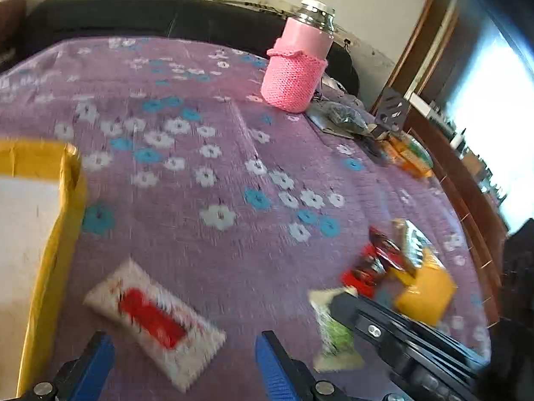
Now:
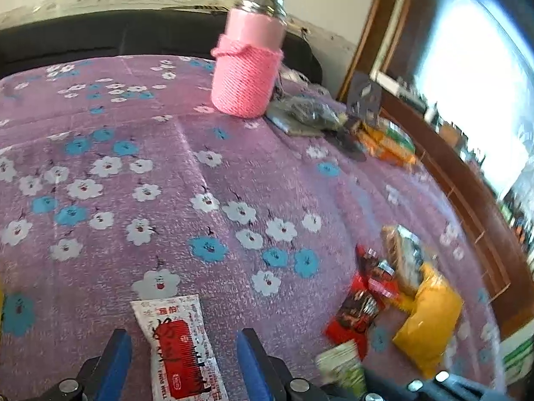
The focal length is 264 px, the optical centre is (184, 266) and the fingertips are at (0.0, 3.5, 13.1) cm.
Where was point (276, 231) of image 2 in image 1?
[308, 199]
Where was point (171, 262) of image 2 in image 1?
[230, 202]
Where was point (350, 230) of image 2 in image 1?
[367, 213]
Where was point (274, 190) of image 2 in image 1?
[309, 170]
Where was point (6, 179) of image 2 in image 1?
[88, 120]
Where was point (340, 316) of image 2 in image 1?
[354, 270]
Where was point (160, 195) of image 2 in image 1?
[221, 155]
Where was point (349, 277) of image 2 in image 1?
[362, 246]
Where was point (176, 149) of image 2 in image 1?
[234, 124]
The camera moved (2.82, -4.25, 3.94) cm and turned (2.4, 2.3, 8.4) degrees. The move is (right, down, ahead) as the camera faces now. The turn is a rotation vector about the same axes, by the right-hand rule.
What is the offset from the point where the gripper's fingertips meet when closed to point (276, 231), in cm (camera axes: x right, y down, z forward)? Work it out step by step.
In image 1: (308, 199)
Lens distortion: too large to triangulate
Depth by eye: about 18.9 cm
Right of the camera: about 6.9 cm
Down from the camera: about -2.7 cm
From the fingertips = (right, down, depth) - fingertips = (6.9, -2.7, 18.9) - (0.0, 3.5, 13.1) = (6.9, -6.2, 5.8) cm
Is that point where the fingertips would close? no
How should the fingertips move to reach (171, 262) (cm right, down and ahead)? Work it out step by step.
In image 1: (230, 202)
Lens distortion: small
Corrected for the turn = (230, 202) rotated by (-2.4, -2.3, -8.4) degrees = (210, 209)
Parallax in y = 209 - 262 = -53 px
Pixels from centre = 209 - 266 = -57 px
Depth = (focal length * move down - pixels from centre * move ahead) / parallax = (264 * (-4.25) - (-57) * 3.94) / (-53) = (-1122 - (-224.58)) / (-53) = -897.42 / (-53) = 16.9 cm
Right of the camera = (x - centre x) * depth / focal length = (171 - 184) * 16.9 / 264 = -0.8 cm
Down from the camera = (y - centre y) * depth / focal length = (262 - 266) * 16.9 / 264 = -0.3 cm
From the fingertips = (right, down, depth) - fingertips = (-0.8, -0.3, 16.9) - (0.0, 3.5, 13.1) = (-0.8, -3.8, 3.8) cm
Is that point where the fingertips would close? no
